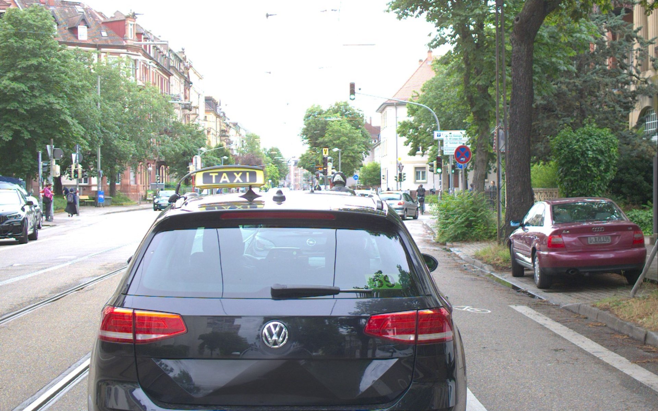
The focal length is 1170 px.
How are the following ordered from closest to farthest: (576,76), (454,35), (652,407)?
1. (652,407)
2. (454,35)
3. (576,76)

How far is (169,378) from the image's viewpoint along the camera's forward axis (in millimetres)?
4863

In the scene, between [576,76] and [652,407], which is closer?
[652,407]

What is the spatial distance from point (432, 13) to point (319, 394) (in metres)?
31.5

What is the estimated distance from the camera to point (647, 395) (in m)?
9.04

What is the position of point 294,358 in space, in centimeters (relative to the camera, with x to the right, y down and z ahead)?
(-13, 64, 481)

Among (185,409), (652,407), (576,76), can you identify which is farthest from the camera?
(576,76)

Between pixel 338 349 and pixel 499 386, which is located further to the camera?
pixel 499 386

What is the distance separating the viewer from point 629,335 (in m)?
12.9

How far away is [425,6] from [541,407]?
2772 centimetres

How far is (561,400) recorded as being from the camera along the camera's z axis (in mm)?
8682

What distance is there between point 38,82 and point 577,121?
4568 cm

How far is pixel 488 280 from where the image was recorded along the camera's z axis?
801 inches

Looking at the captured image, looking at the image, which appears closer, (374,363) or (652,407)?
(374,363)

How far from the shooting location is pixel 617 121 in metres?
39.2

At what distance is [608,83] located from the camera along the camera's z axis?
38.4 m

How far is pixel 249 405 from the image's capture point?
4.84 meters

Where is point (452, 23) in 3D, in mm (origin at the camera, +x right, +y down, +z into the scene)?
(3523, -4940, 32829)

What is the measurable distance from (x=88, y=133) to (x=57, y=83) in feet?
12.6

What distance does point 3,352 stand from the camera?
10.8m

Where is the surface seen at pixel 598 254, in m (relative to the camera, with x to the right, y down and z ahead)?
(4.12, 0.81, 17.82)

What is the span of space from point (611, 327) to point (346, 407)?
369 inches

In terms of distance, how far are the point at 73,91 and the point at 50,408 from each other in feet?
230
